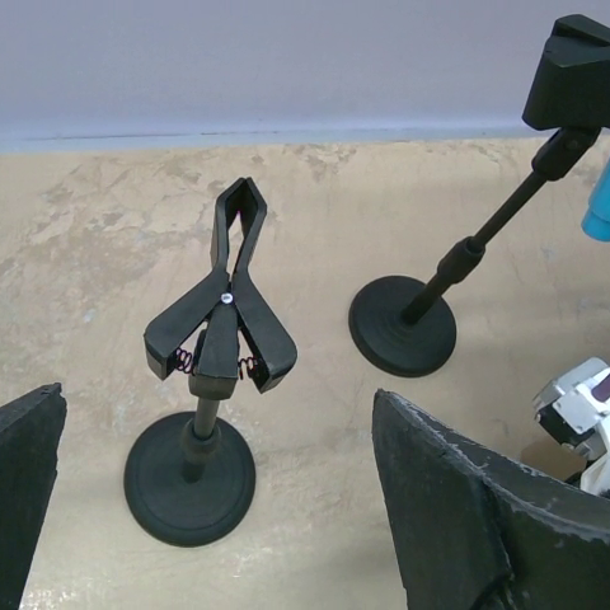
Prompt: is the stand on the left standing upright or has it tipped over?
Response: it's standing upright on its base.

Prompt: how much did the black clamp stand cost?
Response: i can't tell its price from a photo.

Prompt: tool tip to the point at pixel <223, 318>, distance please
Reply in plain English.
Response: The point at pixel <223, 318> lies roughly 43 mm from the fingertips.

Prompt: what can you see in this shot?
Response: two black stands with round bases, part of something blue, a white and grey device, dark gripper fingers

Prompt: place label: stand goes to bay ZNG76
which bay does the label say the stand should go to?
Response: bay ZNG76

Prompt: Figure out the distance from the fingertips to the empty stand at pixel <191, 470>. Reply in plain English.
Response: The straight-line distance between the gripper tips and the empty stand at pixel <191, 470> is 318 mm.

